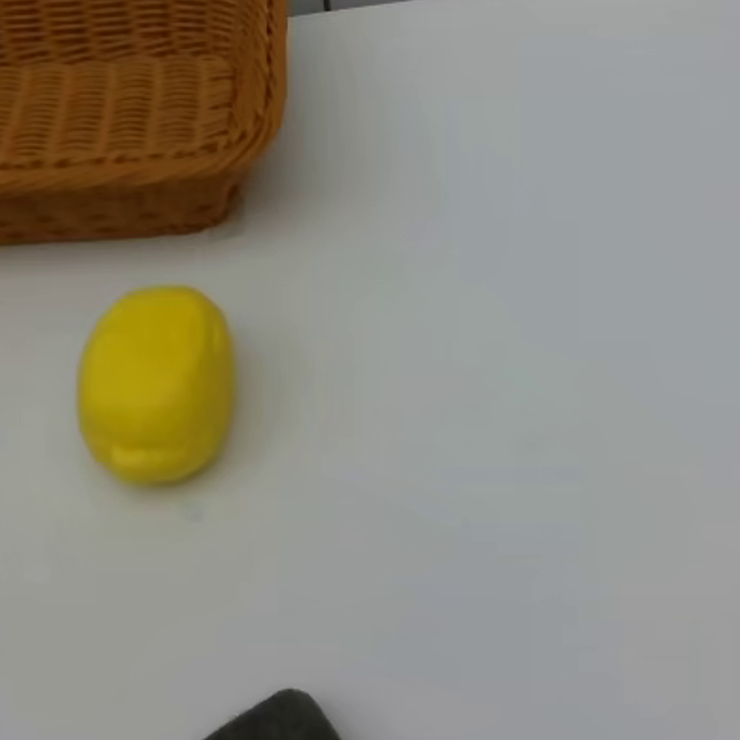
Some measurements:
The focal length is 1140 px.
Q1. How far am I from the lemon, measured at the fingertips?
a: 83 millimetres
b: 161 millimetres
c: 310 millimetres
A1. c

